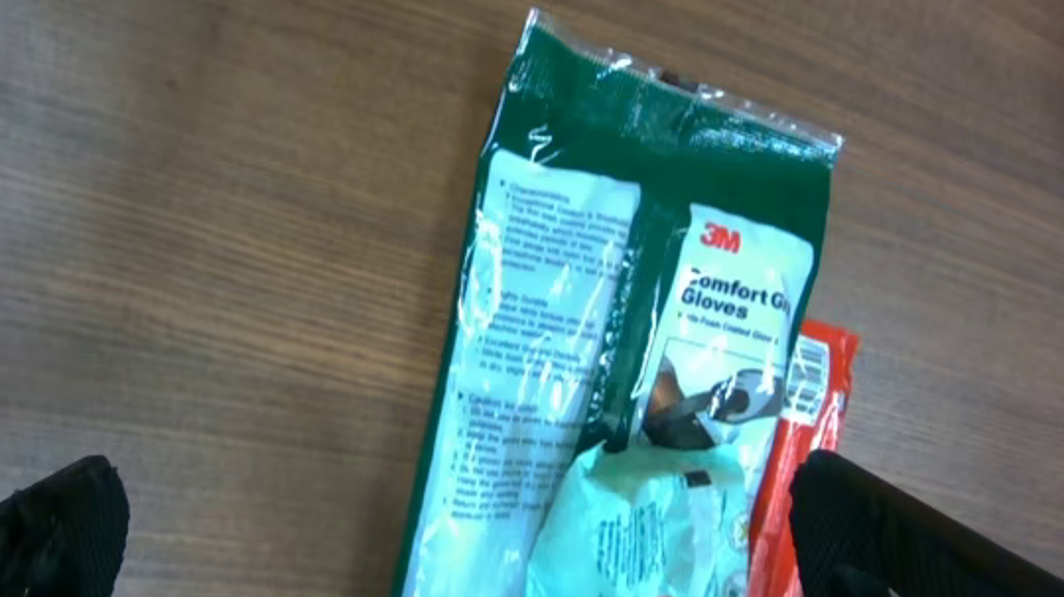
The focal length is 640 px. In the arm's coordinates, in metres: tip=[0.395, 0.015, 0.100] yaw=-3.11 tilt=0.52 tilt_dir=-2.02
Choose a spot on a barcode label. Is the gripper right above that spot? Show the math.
Barcode label: pixel (810, 355)
Going straight down, the gripper lands at: (365, 371)
Gap right in the image: about 0.165 m
Gap up in the image: about 0.002 m
Image right, in the arm's axes = (cos(yaw), sin(yaw)) = (cos(-3.11), sin(-3.11)) = (-1.000, -0.032)
Image up, in the arm's axes = (-sin(yaw), cos(yaw)) = (0.032, -1.000)
Move = gap right * image right + gap up * image up = 0.165 * (-1.000, -0.032) + 0.002 * (0.032, -1.000) = (-0.165, -0.007) m
New position = tip + move = (0.395, 0.015) + (-0.165, -0.007) = (0.230, 0.008) m
Distance to move = sqrt((-0.165)^2 + (-0.007)^2) = 0.165 m
Lined up (within 0.02 m)? 0.165 >= 0.02, so no
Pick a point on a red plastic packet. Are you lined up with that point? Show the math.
Red plastic packet: pixel (810, 420)
Going straight down, the gripper lands at: (365, 371)
Gap right in the image: about 0.165 m
Gap up in the image: about -0.022 m
Image right, in the arm's axes = (cos(yaw), sin(yaw)) = (cos(-3.11), sin(-3.11)) = (-1.000, -0.032)
Image up, in the arm's axes = (-sin(yaw), cos(yaw)) = (0.032, -1.000)
Move = gap right * image right + gap up * image up = 0.165 * (-1.000, -0.032) + (-0.022) * (0.032, -1.000) = (-0.166, 0.017) m
New position = tip + move = (0.395, 0.015) + (-0.166, 0.017) = (0.229, 0.032) m
Distance to move = sqrt((-0.166)^2 + 0.017^2) = 0.167 m
Lined up (within 0.02 m)? 0.167 >= 0.02, so no
